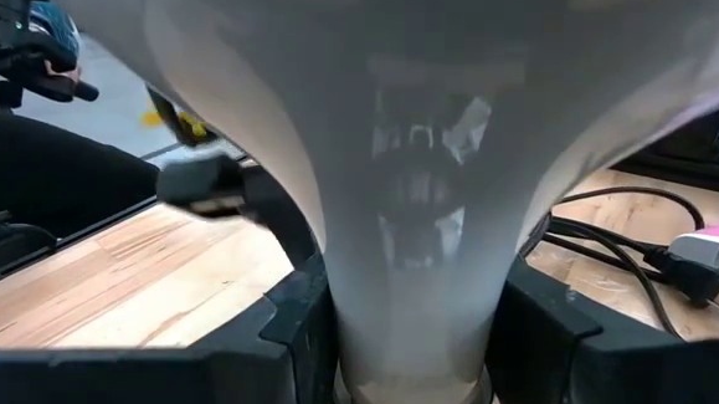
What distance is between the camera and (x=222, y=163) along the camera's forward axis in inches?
6.95

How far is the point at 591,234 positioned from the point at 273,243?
0.233 meters

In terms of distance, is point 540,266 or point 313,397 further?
point 540,266

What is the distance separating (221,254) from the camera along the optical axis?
302 millimetres

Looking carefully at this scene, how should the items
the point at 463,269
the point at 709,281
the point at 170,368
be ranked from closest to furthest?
the point at 170,368, the point at 463,269, the point at 709,281

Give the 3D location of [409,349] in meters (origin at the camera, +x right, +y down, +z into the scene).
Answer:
(0.009, 0.026, 0.070)

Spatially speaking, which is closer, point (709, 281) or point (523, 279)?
point (523, 279)

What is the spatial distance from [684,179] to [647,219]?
73mm

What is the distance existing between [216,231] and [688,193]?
390 millimetres

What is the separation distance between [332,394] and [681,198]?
0.344m

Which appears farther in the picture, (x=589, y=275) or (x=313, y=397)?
(x=589, y=275)

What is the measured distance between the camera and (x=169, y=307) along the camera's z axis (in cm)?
25.5

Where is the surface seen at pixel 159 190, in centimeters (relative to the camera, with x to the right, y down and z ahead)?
(-9.1, -0.5, 18.2)

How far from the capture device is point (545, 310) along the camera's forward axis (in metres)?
0.066

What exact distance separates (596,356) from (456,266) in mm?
22

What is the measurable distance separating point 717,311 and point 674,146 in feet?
0.545

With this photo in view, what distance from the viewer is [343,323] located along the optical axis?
0.075 metres

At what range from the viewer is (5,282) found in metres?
0.289

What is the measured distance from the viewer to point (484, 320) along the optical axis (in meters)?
0.072

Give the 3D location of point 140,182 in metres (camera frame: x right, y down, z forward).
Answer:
(-0.310, -0.028, 0.568)

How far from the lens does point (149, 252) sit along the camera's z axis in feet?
1.013

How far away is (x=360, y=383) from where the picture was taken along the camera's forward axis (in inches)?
3.10

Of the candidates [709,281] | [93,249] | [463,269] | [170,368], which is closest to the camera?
[170,368]
